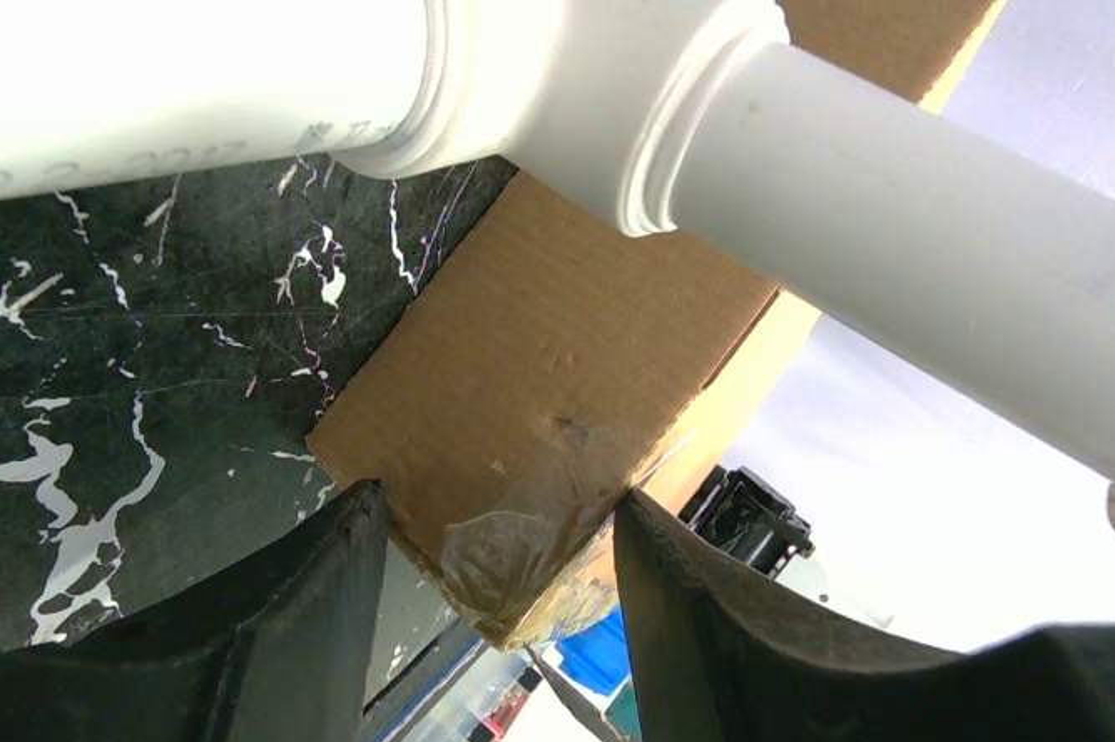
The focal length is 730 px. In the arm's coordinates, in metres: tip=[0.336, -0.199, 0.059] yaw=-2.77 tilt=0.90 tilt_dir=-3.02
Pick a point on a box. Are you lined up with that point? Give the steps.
Box: at (564, 383)
Where the gripper would land if lowered vertically: (496, 493)
Gap right in the picture ≈ 0.024 m
Gap up in the picture ≈ 0.011 m
Picture right, in the arm's axes = (cos(yaw), sin(yaw)) = (cos(-2.77), sin(-2.77)) = (-0.932, -0.363)
Picture up, in the arm's axes = (-sin(yaw), cos(yaw)) = (0.363, -0.932)
Move = gap right * picture right + gap up * picture up = 0.024 * (-0.932, -0.363) + 0.011 * (0.363, -0.932) = (-0.018, -0.019) m
Target = tip + move = (0.336, -0.199) + (-0.018, -0.019) = (0.318, -0.218) m
Distance to move = sqrt((-0.018)^2 + (-0.019)^2) = 0.026 m
Lined up (within 0.02 m)? 0.026 >= 0.02, so no
